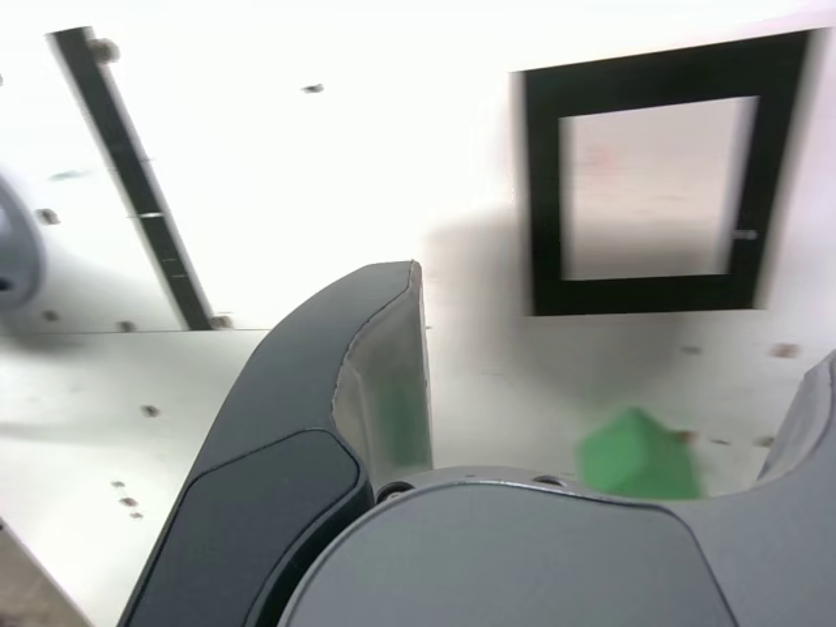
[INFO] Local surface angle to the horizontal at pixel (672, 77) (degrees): 0
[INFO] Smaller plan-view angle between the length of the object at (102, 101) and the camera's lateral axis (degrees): 80
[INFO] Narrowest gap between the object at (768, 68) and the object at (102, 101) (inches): 7
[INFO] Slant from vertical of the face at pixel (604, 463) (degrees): 2
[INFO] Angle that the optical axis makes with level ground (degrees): 56
